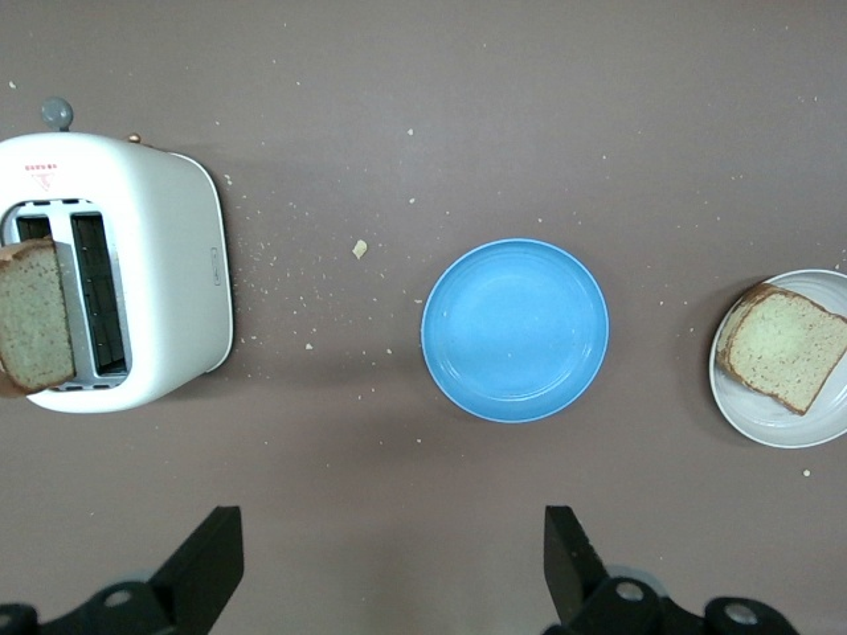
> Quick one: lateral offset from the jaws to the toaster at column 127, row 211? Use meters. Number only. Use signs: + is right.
-0.219
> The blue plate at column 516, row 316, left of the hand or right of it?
right
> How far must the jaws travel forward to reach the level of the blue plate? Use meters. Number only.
0.397
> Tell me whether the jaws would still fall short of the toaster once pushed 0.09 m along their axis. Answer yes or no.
Yes
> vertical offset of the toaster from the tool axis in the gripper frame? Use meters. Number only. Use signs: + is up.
+0.128
